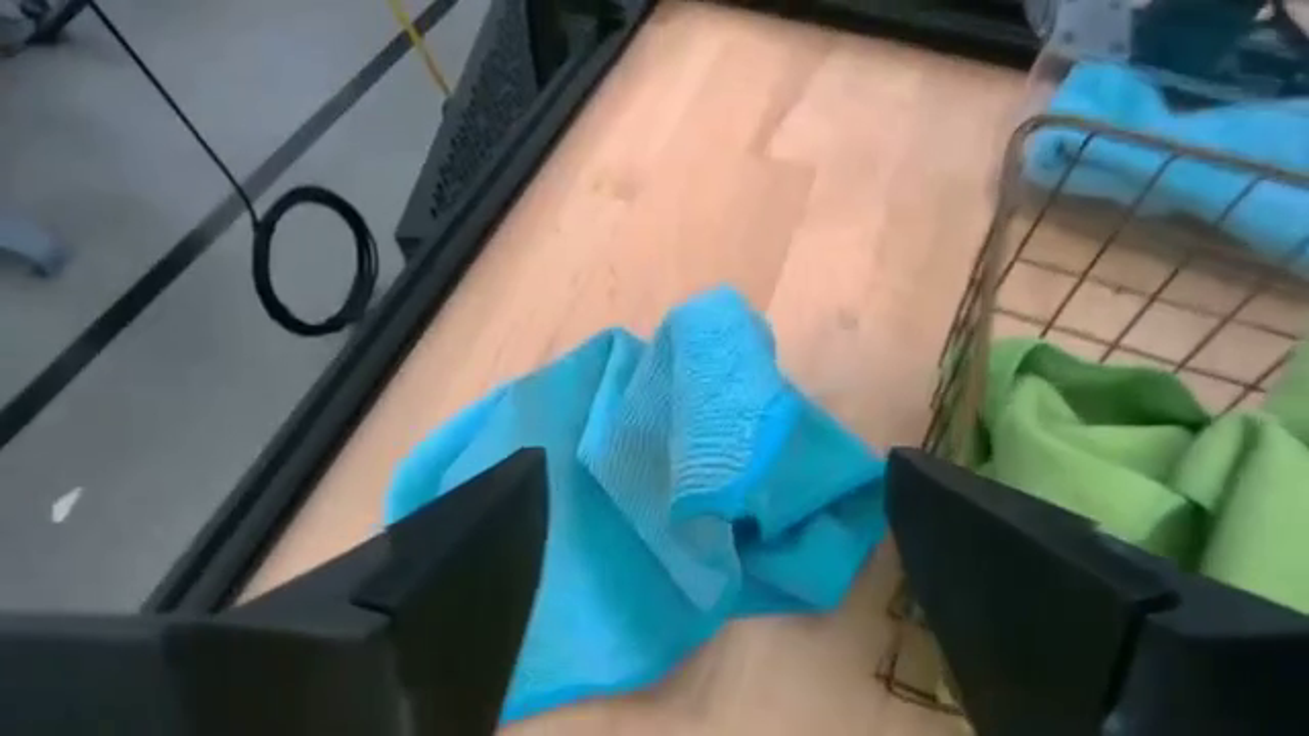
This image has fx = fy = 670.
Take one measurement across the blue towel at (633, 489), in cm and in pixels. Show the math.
True span: about 12.5 cm
Endpoints: (562, 358), (713, 635)
Span in pixels = sqrt((713 - 562)^2 + (635 - 358)^2) = 315 px
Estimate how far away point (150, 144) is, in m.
1.789
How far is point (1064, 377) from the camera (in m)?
0.257
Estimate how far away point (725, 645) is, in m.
0.259
